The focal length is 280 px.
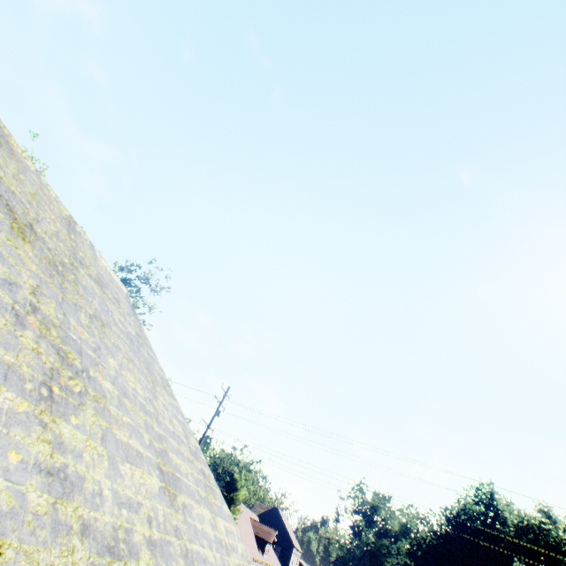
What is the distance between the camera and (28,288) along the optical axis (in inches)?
132

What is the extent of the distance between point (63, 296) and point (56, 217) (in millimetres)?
2263

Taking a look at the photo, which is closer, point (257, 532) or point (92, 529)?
point (92, 529)

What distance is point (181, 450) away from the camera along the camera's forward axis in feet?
18.7

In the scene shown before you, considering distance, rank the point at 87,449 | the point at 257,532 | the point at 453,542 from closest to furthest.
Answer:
the point at 87,449 < the point at 257,532 < the point at 453,542

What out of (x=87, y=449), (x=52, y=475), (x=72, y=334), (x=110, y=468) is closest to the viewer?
(x=52, y=475)

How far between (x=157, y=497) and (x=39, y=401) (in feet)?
7.43

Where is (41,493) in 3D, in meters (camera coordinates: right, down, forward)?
(-1.84, 1.60, 2.15)

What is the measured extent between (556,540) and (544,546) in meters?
3.23

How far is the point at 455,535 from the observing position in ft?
175

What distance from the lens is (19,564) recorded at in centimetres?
176

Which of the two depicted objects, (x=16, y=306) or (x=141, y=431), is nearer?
(x=16, y=306)

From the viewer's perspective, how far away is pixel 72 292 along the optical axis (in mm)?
4473

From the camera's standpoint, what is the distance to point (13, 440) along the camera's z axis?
2150 millimetres

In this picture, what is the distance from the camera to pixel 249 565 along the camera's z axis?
247 inches

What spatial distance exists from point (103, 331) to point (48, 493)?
3042 millimetres

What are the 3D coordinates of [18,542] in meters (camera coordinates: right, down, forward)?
(-1.70, 1.67, 1.82)

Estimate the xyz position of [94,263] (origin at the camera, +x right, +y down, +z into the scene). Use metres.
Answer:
(-4.18, -0.42, 6.26)

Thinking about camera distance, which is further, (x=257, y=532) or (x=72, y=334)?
(x=257, y=532)

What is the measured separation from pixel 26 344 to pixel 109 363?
1758 mm

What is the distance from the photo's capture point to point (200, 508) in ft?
16.8

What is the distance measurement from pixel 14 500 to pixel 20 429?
53 centimetres

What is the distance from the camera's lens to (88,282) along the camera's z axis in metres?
5.37
